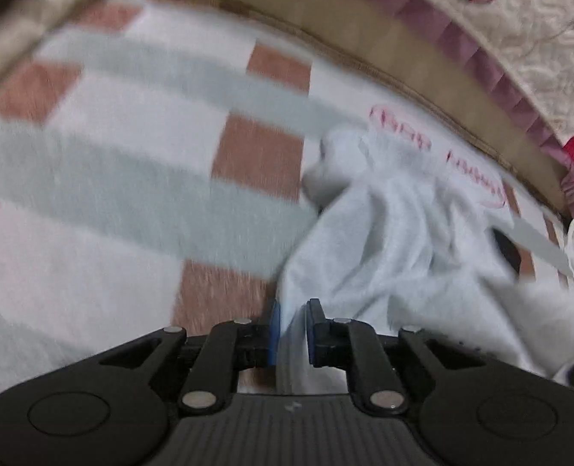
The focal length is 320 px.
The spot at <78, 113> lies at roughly 18.4 centimetres from the camera.
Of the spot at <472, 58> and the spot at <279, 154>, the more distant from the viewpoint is the spot at <472, 58>.
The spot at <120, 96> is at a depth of 20.6 centimetres.
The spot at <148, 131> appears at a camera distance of 20.4 centimetres.
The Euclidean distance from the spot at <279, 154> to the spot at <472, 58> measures 32.6 centimetres.
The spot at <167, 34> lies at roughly 25.7 centimetres from the camera.
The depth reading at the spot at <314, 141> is 27.1 centimetres.
